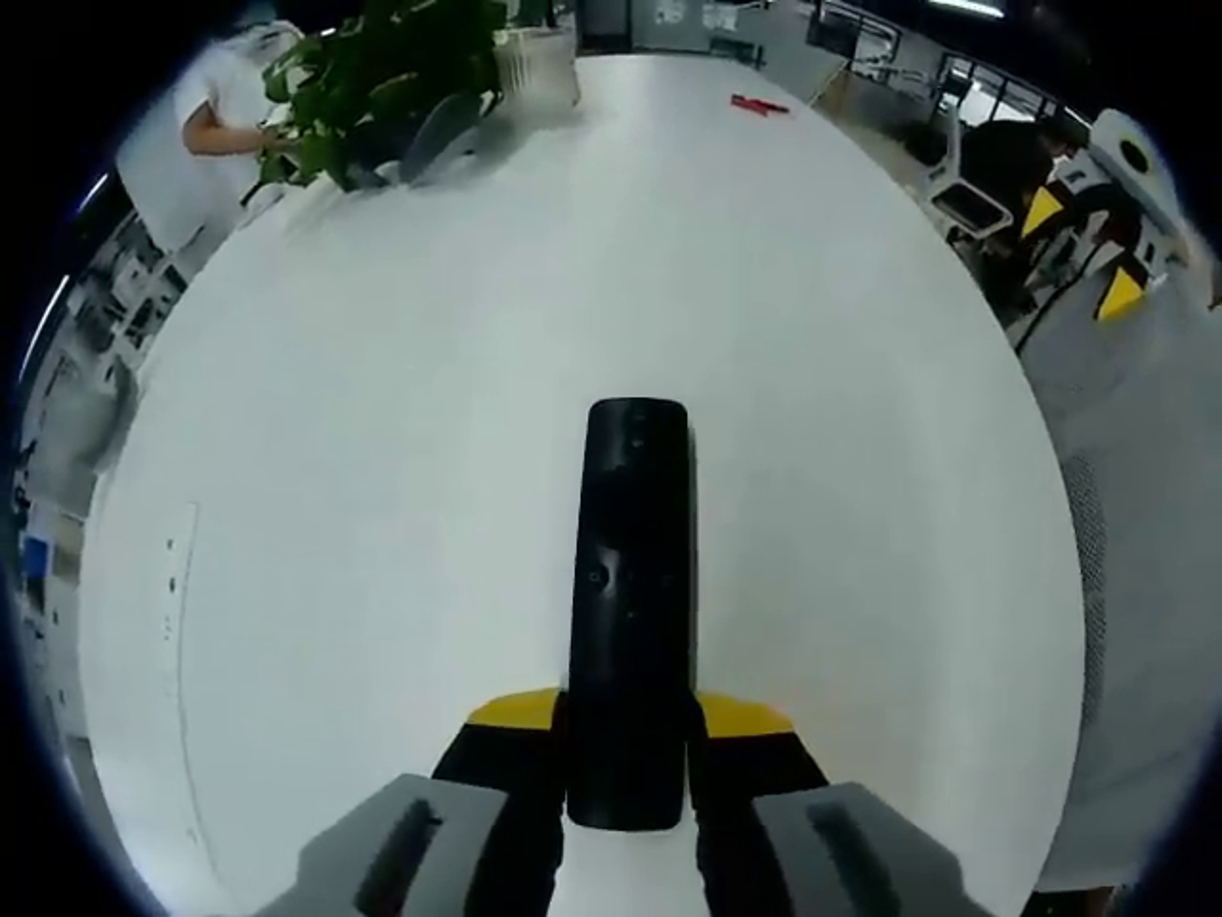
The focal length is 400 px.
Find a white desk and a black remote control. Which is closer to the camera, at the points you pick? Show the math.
White desk: pixel (382, 478), depth ~ 15.9 cm
Black remote control: pixel (631, 593), depth ~ 12.1 cm
Compare the depths: 12.1 < 15.9
Answer: black remote control
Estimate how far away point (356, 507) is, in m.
0.154
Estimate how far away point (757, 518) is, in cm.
15.1
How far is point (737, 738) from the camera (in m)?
0.075
